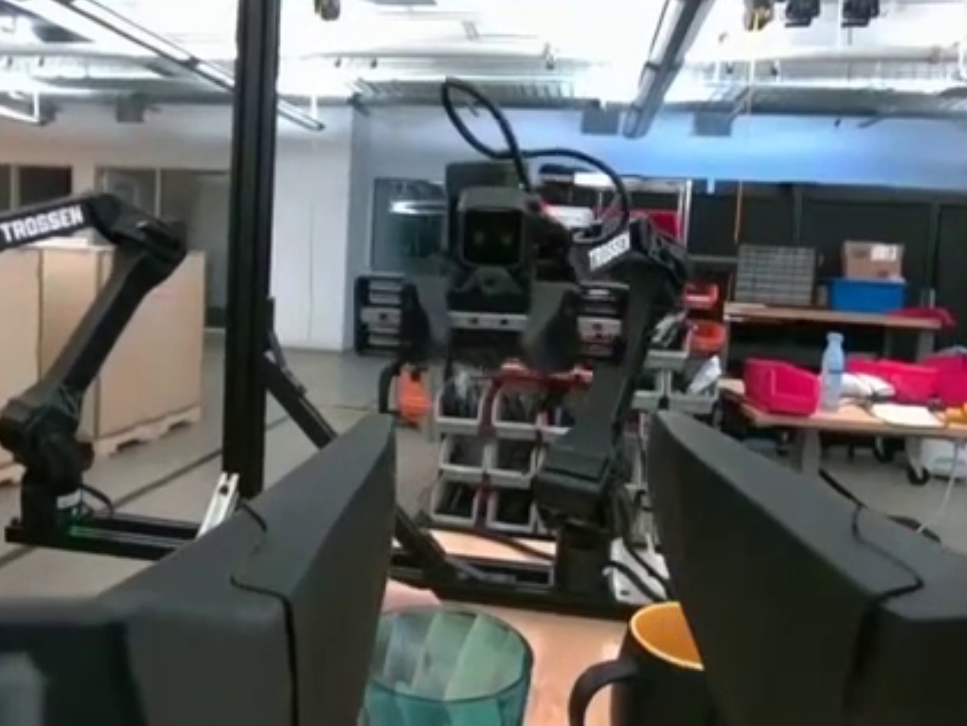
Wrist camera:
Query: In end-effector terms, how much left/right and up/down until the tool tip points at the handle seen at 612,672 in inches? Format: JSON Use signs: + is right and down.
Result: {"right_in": 4, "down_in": 13}
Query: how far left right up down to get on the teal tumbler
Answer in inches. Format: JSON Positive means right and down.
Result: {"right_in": 0, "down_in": 10}
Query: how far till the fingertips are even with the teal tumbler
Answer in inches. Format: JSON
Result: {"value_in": 8}
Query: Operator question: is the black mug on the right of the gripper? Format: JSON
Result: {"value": true}
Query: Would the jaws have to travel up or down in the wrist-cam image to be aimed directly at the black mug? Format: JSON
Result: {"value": "down"}
